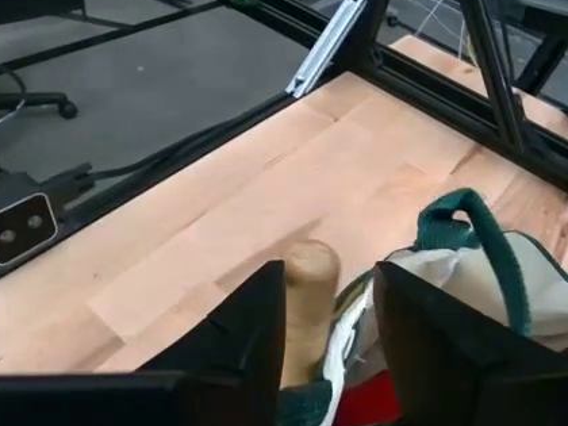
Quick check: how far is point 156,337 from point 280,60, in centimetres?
209.5 centimetres
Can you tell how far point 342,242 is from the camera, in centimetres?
36.9 centimetres
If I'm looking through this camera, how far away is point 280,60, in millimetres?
2198 millimetres
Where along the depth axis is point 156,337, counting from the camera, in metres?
0.287 metres
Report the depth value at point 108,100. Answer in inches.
69.6 inches
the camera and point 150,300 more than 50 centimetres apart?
no
